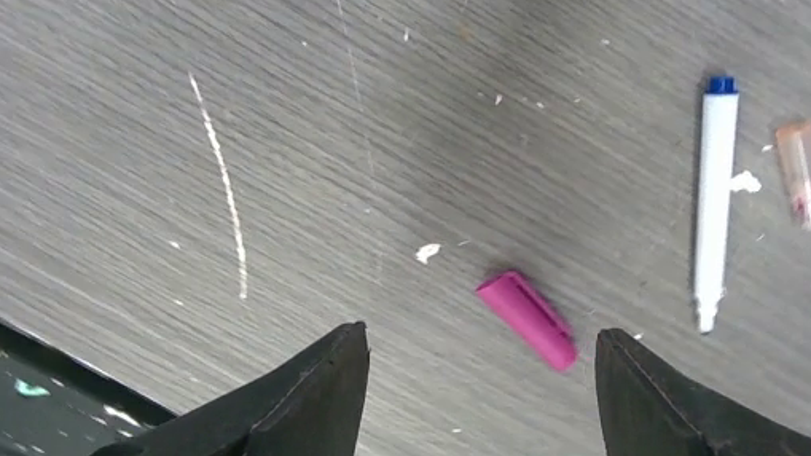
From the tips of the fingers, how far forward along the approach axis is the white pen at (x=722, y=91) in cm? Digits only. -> 7.6
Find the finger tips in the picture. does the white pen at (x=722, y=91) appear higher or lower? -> Higher
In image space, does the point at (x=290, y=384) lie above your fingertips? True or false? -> False
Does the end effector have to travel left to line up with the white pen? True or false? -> False
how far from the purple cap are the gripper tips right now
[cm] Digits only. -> 6.5
